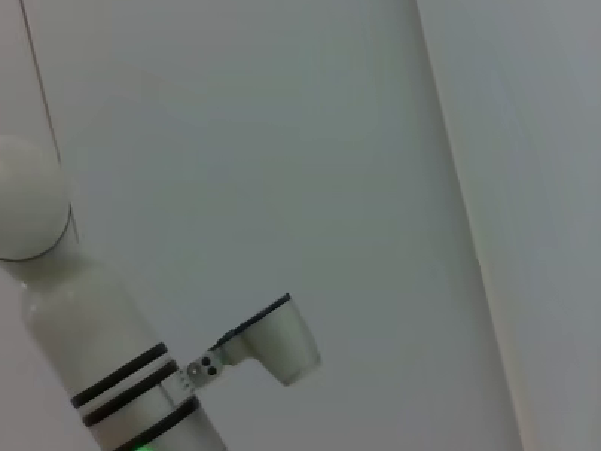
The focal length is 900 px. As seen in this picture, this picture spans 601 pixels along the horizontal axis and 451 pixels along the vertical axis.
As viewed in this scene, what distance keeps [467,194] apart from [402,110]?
118 mm

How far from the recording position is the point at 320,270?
0.939m

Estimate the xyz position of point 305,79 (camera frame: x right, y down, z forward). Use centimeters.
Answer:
(0.6, -15.5, 95.7)

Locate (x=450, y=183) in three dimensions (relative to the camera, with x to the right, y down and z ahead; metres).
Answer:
(0.168, -0.047, 1.010)

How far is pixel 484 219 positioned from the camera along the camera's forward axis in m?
0.984

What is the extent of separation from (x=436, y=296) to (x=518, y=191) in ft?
0.490

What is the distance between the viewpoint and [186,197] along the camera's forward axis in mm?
894

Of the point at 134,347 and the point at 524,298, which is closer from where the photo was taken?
the point at 134,347

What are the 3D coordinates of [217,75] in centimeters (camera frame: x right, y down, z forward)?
(-8.4, -15.4, 92.1)

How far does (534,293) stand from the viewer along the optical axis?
934mm

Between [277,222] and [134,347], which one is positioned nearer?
[134,347]

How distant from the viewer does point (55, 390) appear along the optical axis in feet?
2.715

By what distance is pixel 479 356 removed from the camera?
998 millimetres

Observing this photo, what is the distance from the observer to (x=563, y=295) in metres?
0.898

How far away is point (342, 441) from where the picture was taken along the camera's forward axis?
92.5 centimetres

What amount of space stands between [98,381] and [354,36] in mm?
604

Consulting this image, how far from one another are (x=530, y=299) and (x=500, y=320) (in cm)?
6.1

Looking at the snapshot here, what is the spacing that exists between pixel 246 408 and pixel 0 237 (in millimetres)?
474

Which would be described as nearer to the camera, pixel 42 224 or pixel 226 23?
pixel 42 224

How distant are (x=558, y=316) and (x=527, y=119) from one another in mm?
200

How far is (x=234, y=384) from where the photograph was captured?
891 mm
